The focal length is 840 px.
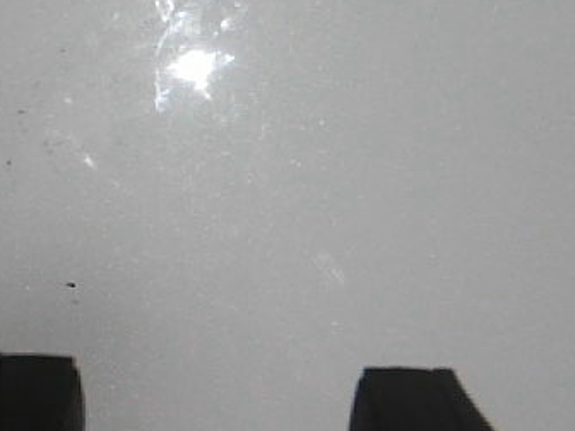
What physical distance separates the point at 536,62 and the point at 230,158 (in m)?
0.120

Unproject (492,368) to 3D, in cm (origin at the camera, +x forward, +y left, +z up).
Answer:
(28.2, -6.7, -5.0)

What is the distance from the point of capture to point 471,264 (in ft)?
0.966

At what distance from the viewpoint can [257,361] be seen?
280mm

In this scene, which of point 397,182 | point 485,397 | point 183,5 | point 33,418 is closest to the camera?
point 33,418

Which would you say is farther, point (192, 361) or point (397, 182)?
point (397, 182)

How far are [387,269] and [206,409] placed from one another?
78 millimetres

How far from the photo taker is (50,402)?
3.97 inches

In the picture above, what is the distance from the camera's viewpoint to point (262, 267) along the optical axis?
291 millimetres

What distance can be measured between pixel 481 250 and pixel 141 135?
128mm

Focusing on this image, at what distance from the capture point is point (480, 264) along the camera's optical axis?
0.966ft

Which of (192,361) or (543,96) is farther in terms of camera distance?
(543,96)

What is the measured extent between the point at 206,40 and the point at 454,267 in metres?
0.126

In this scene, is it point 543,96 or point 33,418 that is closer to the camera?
point 33,418

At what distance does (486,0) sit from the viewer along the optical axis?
1.089 ft

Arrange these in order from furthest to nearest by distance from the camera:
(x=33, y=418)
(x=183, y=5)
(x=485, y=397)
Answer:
(x=183, y=5) > (x=485, y=397) > (x=33, y=418)

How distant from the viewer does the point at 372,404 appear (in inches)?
4.14

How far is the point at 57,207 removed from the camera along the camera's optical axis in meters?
0.296

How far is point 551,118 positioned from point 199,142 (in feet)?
0.421

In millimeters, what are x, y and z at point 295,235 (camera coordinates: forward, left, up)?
(296, -3, -7)

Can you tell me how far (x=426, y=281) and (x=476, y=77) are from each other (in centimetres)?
8.2

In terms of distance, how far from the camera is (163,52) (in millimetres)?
320

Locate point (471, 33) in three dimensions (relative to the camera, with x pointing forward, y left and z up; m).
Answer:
(0.327, -0.069, 0.069)
